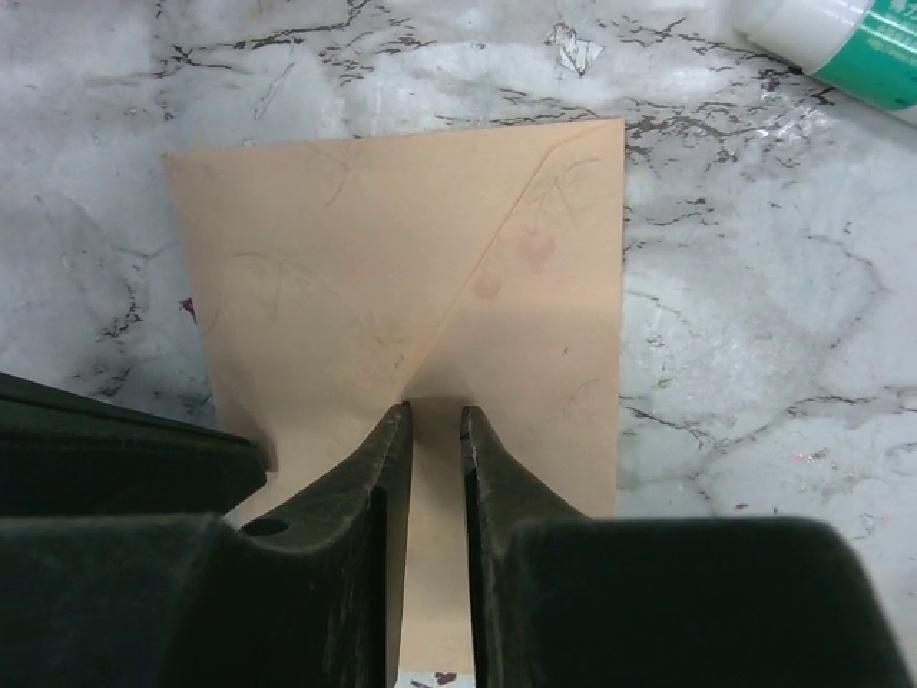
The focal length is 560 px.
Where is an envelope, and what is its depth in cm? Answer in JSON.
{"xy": [358, 258], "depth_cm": 14.2}
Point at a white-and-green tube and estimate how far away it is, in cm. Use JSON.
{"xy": [838, 50], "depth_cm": 10.4}
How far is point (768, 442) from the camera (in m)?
0.144
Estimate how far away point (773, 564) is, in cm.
3.2
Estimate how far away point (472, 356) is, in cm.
14.5
